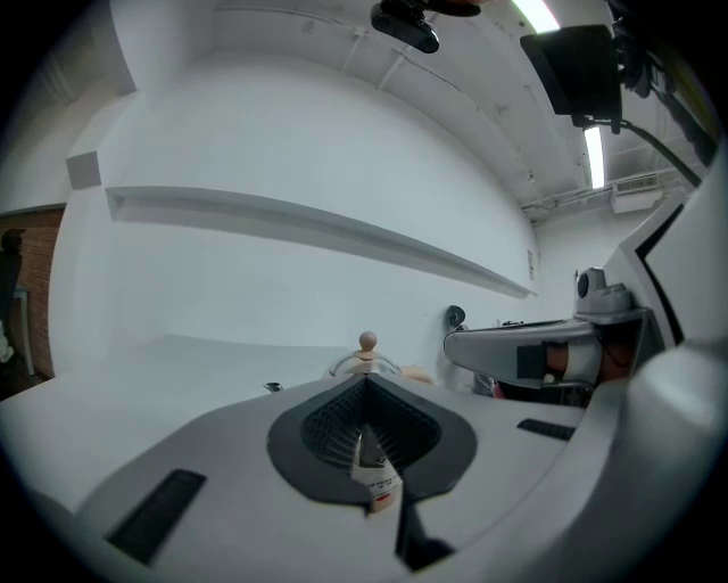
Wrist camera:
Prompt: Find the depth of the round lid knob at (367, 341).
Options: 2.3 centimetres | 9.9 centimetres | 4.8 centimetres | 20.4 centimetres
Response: 20.4 centimetres

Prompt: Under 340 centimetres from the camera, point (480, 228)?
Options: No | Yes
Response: Yes

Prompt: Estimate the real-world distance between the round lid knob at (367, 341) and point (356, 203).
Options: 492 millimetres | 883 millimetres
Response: 883 millimetres

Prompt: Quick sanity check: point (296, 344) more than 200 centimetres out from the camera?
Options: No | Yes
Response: No

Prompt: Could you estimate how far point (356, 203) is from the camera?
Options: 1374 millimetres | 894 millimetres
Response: 894 millimetres

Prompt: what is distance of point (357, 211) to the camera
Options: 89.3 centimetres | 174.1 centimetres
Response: 89.3 centimetres

